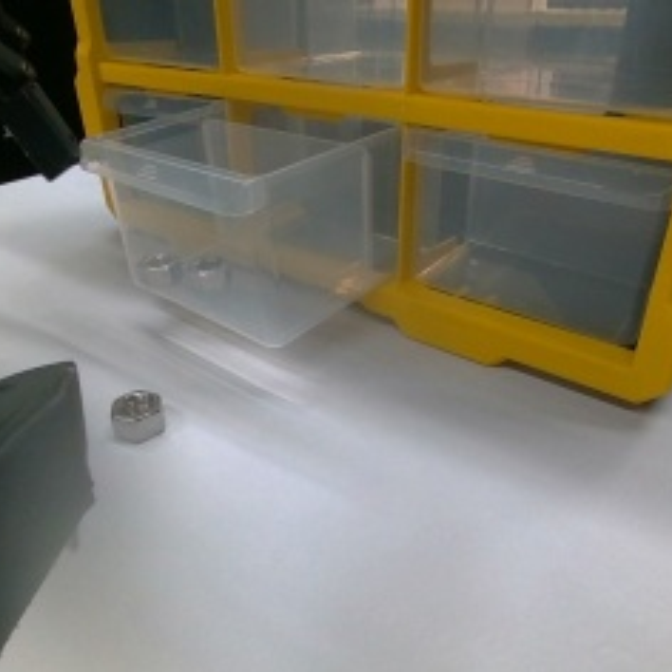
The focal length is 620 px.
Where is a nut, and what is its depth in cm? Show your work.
Location: (138, 417)
Edge pixels: (112, 417), (163, 417)
Span in the image = 163 - 112 = 51 px
Actual span ≈ 2.1 cm
Depth = focal length · actual span / span in the image = 620 · 2.1 / 51 = 25.5 cm
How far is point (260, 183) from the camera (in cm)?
23.4
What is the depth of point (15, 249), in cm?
43.7
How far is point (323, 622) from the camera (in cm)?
18.6
